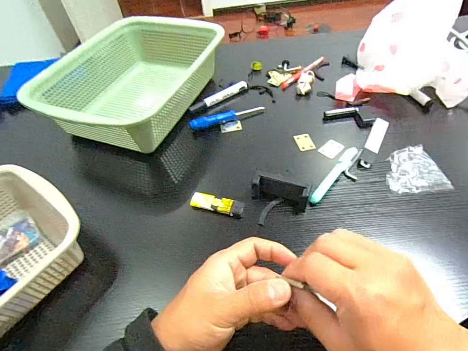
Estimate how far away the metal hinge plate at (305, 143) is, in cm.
49.4
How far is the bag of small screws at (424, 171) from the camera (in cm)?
43.5
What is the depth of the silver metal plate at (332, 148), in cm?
48.0
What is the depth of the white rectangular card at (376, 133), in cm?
48.2
